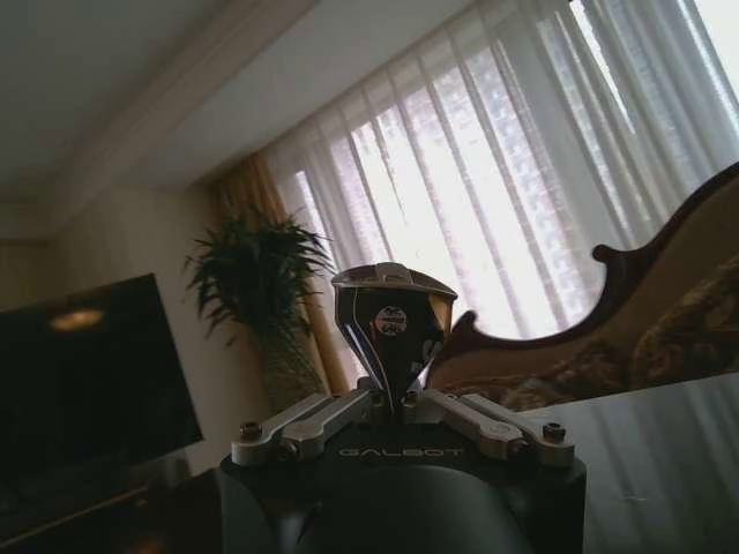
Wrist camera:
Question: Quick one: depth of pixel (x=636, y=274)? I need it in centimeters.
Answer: 152.1 cm or so.

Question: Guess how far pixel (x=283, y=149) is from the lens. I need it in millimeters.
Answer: Roughly 2993 mm from the viewpoint.

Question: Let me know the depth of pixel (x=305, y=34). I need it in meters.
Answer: 1.906 m.

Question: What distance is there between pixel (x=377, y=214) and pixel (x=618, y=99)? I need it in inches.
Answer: It comes to 51.8 in.

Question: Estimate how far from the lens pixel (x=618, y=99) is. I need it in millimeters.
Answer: Estimated at 2012 mm.

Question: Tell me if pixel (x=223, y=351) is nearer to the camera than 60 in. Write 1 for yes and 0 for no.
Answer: 0

